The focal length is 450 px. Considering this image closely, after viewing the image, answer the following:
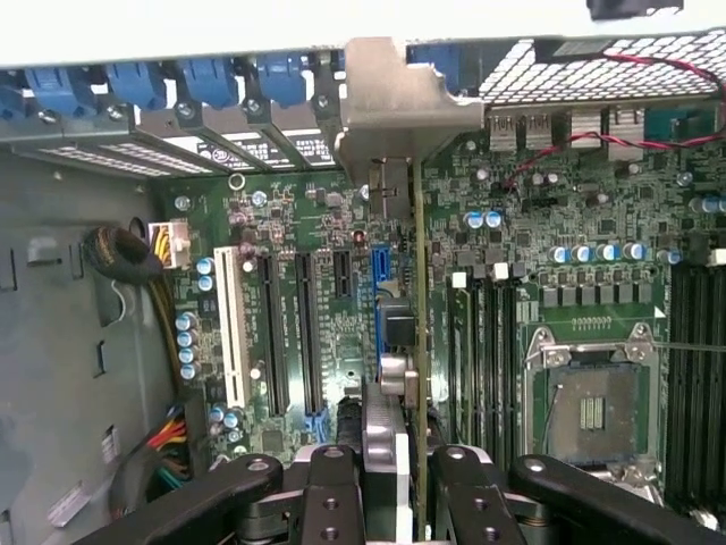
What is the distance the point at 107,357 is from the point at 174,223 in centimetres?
7.1

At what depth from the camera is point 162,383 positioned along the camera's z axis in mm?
242

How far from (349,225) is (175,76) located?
12.8 centimetres

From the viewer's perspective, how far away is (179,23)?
0.09 meters

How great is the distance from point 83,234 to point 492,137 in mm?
191

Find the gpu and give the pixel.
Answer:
[419,329]

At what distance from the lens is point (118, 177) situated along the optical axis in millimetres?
209

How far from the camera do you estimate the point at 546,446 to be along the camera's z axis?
0.829ft

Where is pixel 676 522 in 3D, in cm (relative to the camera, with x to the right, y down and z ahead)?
(5.6, 4.4, 7.9)

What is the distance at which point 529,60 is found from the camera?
5.67 inches

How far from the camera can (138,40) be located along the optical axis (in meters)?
0.09

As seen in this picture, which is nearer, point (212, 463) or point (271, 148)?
point (271, 148)

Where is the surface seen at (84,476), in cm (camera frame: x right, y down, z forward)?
(-11.1, 7.9, 17.6)

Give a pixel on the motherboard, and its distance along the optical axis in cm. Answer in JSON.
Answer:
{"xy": [566, 284], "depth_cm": 24.4}

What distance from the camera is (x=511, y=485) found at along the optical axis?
0.319 feet

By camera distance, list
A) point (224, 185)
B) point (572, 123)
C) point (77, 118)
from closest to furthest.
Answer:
1. point (77, 118)
2. point (572, 123)
3. point (224, 185)

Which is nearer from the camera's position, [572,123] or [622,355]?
[572,123]

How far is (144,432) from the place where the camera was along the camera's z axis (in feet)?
0.73

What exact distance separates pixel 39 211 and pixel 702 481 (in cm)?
35.4
